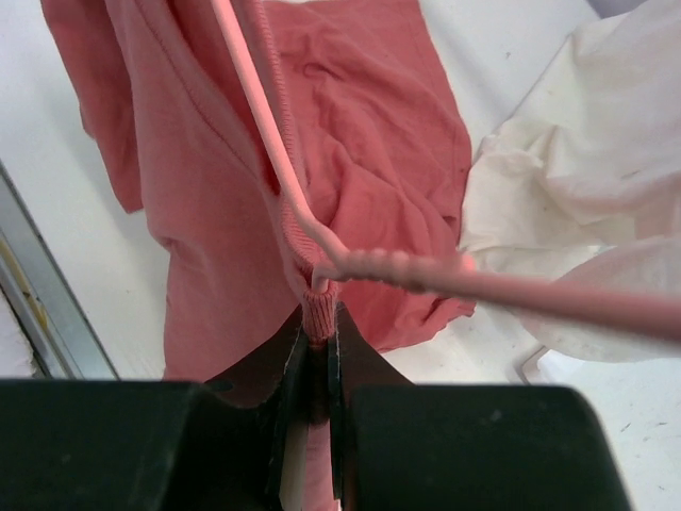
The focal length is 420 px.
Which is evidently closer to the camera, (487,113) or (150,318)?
(150,318)

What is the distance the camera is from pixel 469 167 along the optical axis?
17.47 inches

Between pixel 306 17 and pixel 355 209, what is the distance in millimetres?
231

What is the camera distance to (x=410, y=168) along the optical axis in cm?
42.2

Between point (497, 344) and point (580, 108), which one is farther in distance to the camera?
point (580, 108)

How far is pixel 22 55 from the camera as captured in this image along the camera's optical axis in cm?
37.8

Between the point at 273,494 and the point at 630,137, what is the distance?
0.457m

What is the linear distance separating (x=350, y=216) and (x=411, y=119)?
0.484 feet

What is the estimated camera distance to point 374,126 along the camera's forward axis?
0.417 meters

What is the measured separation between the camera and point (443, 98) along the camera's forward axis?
46.0 centimetres

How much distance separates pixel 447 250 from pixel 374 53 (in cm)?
23.2

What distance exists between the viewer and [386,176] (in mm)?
386

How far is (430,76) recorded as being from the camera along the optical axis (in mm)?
463

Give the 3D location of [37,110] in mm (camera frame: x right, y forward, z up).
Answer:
(-272, 369, 136)

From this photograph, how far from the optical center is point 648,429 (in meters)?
0.418

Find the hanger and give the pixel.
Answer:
(397,266)

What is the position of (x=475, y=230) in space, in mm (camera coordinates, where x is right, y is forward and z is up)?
(133, 413, 31)

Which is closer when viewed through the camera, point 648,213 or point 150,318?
point 648,213
